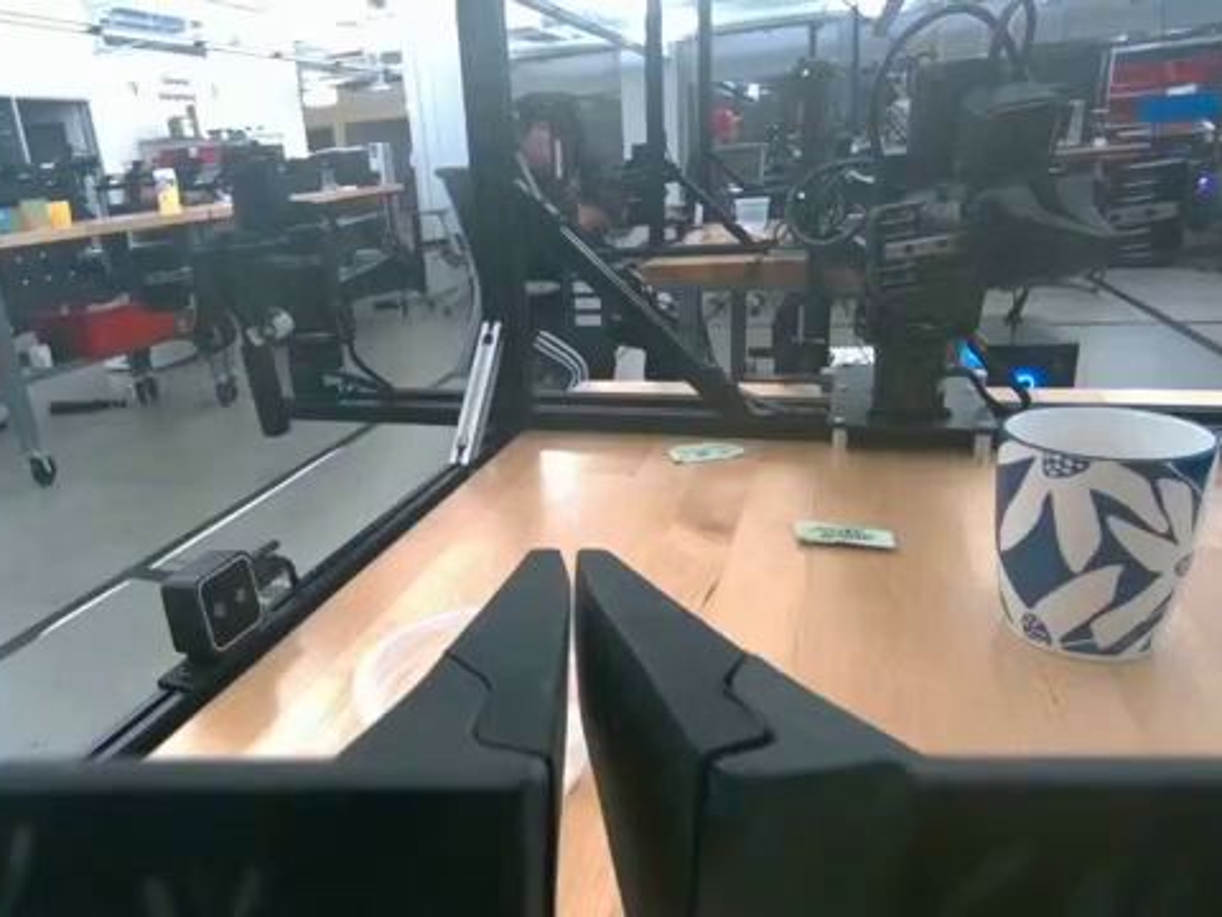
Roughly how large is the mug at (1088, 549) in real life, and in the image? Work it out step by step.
Real span: about 12.6 cm
Edges: (1067, 652), (1119, 408)
Span in pixels = sqrt((1119 - 1067)^2 + (652 - 408)^2) = 249 px
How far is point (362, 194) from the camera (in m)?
4.623
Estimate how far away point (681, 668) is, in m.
0.073
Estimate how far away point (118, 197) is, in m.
4.103
